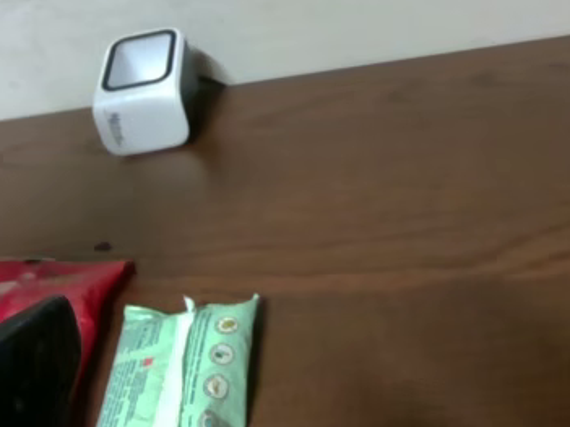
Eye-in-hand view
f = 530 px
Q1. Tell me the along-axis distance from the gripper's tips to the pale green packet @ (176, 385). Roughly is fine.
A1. 11 cm

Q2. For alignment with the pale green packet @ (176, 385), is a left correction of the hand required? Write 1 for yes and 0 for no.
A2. 1

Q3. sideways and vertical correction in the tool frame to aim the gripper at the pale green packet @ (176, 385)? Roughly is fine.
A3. 8 cm left and 14 cm down

